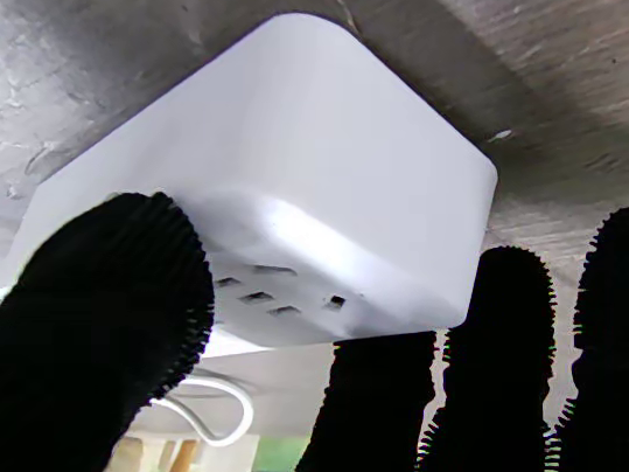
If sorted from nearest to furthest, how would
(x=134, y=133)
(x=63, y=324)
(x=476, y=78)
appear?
(x=63, y=324) < (x=476, y=78) < (x=134, y=133)

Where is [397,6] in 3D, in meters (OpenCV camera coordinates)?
(0.011, -0.029, 0.083)

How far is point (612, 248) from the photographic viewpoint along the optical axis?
0.09 meters

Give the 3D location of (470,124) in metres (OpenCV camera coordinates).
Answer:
(0.026, -0.018, 0.103)

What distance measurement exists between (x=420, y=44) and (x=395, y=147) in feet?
0.05

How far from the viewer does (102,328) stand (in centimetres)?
7.3

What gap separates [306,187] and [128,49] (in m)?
0.04

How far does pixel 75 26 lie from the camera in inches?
4.07

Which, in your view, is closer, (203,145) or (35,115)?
(203,145)

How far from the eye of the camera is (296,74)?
0.279 ft

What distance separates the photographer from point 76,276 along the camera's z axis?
0.256ft

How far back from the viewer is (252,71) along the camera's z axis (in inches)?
3.47

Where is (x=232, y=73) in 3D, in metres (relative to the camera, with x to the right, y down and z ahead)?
(-0.010, -0.022, 0.093)

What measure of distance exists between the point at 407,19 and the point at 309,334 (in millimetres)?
53

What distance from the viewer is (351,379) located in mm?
117

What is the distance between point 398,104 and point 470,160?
0.02 meters

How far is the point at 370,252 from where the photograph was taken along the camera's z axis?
82 mm

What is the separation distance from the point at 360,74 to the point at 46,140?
0.08 metres

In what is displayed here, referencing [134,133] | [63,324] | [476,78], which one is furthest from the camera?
[134,133]

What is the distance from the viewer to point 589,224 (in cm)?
12.5

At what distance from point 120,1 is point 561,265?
0.10m

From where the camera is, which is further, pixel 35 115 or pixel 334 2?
pixel 35 115
